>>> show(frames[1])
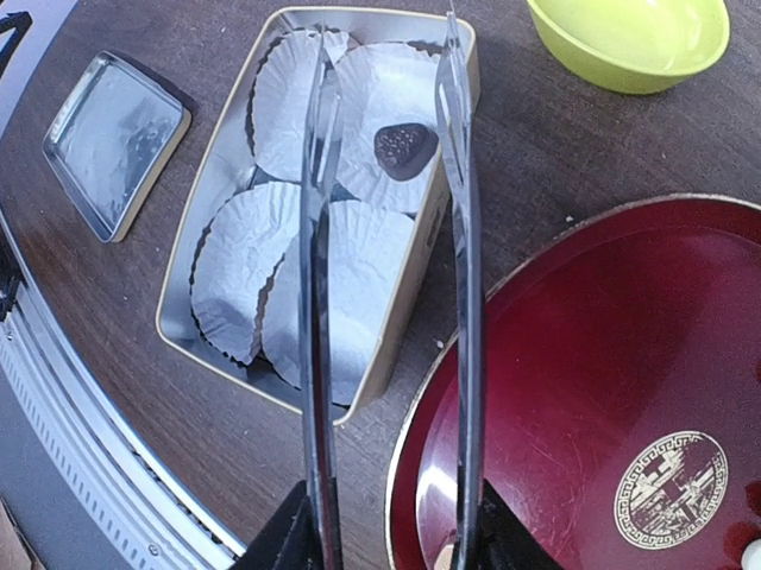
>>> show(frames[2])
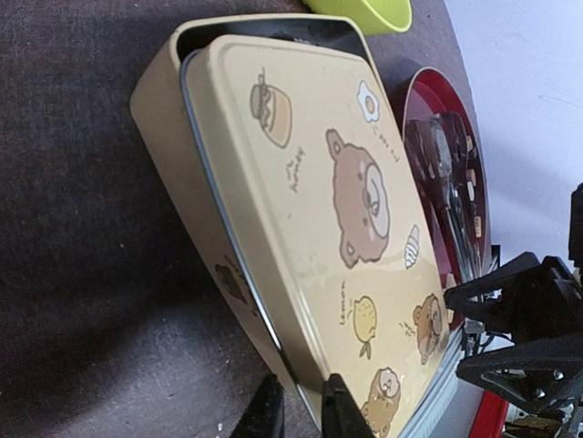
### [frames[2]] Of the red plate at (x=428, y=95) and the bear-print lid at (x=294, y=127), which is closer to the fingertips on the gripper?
The bear-print lid

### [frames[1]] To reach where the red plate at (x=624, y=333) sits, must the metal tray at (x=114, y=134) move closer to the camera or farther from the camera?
Closer

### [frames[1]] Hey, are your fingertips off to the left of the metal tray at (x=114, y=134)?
No

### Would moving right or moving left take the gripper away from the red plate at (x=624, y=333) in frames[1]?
Left

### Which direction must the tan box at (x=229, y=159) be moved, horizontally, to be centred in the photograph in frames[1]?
Right

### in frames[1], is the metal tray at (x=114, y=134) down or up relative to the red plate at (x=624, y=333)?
Up

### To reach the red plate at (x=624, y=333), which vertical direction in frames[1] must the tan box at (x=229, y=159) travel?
Down

